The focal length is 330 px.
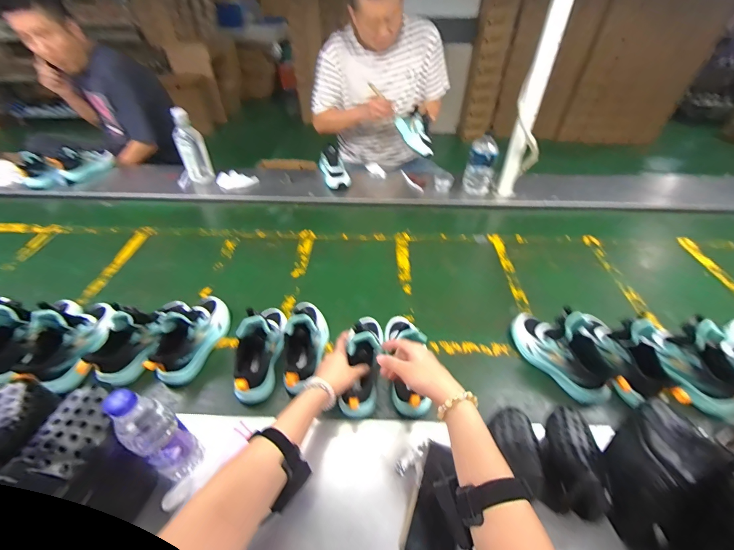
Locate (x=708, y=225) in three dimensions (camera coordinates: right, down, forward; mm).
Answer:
(1102, -160, 1060)

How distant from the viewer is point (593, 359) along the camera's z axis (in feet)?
2.089

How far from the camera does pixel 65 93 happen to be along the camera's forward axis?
1261mm

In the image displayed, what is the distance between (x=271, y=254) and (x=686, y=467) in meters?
0.926

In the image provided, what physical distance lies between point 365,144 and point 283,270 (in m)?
0.767

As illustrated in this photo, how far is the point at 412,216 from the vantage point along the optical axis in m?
1.267

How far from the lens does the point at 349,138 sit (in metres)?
1.539

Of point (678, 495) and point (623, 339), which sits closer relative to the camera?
point (678, 495)

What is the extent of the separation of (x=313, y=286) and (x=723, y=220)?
1.315m

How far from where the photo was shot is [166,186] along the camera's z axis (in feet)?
4.364

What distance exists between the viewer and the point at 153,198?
1189 millimetres

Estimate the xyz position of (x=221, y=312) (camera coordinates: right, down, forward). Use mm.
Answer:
(-337, 86, 759)

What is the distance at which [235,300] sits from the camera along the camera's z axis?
2.742 ft

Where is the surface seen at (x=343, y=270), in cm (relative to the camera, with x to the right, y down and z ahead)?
(-6.9, -1.3, 95.2)

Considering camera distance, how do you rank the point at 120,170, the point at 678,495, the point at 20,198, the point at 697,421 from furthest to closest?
the point at 120,170
the point at 20,198
the point at 697,421
the point at 678,495

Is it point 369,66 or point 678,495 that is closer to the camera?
point 678,495

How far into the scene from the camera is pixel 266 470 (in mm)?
410

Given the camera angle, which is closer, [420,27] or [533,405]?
[533,405]

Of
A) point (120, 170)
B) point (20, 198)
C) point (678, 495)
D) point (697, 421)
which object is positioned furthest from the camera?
point (120, 170)

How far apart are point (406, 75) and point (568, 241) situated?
882mm

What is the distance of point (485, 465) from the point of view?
1.200ft

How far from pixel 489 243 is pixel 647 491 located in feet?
2.266

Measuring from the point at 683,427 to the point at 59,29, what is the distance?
6.188 feet
